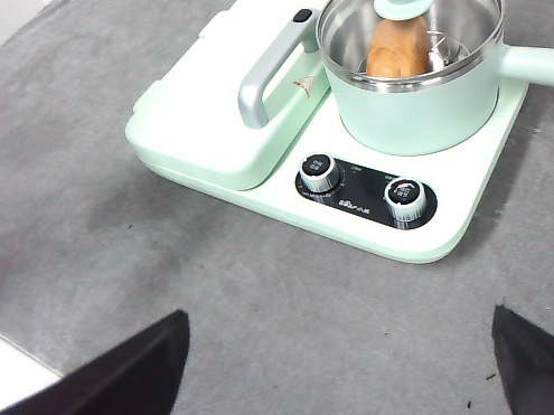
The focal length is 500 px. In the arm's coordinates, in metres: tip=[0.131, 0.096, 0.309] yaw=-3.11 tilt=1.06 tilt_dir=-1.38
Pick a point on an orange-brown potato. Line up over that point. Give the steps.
Orange-brown potato: at (397, 47)
Going straight down, the gripper lands: below the image
Gap right in the image ≈ 0.009 m
Gap up in the image ≈ 0.308 m
Image right, in the arm's axes = (cos(yaw), sin(yaw)) = (cos(-3.11), sin(-3.11)) = (-1.000, -0.032)
Image up, in the arm's axes = (-sin(yaw), cos(yaw)) = (0.032, -1.000)
Move = gap right × image right + gap up × image up = 0.009 × (-1.000, -0.032) + 0.308 × (0.032, -1.000) = (0.001, -0.308) m
Target = tip + move = (0.131, 0.096) + (0.001, -0.308) = (0.132, -0.212) m
Distance to move = √(0.001² + (-0.308)²) = 0.308 m
Lined up before moving (within 0.02 m)? 0.308 ≥ 0.02, so no
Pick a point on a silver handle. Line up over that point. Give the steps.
Silver handle: at (266, 74)
Going straight down, the gripper lands: below the image
Gap right in the image ≈ -0.112 m
Gap up in the image ≈ 0.322 m
Image right, in the arm's axes = (cos(yaw), sin(yaw)) = (cos(-3.11), sin(-3.11)) = (-1.000, -0.032)
Image up, in the arm's axes = (-sin(yaw), cos(yaw)) = (0.032, -1.000)
Move = gap right × image right + gap up × image up = -0.112 × (-1.000, -0.032) + 0.322 × (0.032, -1.000) = (0.122, -0.318) m
Target = tip + move = (0.131, 0.096) + (0.122, -0.318) = (0.253, -0.222) m
Distance to move = √(0.122² + (-0.318)²) = 0.341 m
Lined up before moving (within 0.02 m)? 0.341 ≥ 0.02, so no
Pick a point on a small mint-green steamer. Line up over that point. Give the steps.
Small mint-green steamer: at (415, 105)
Going straight down, the gripper lands: below the image
Gap right in the image ≈ 0.016 m
Gap up in the image ≈ 0.260 m
Image right, in the arm's axes = (cos(yaw), sin(yaw)) = (cos(-3.11), sin(-3.11)) = (-1.000, -0.032)
Image up, in the arm's axes = (-sin(yaw), cos(yaw)) = (0.032, -1.000)
Move = gap right × image right + gap up × image up = 0.016 × (-1.000, -0.032) + 0.260 × (0.032, -1.000) = (-0.008, -0.261) m
Target = tip + move = (0.131, 0.096) + (-0.008, -0.261) = (0.123, -0.165) m
Distance to move = √((-0.008)² + (-0.261)²) = 0.261 m
Lined up before moving (within 0.02 m)? 0.261 ≥ 0.02, so no
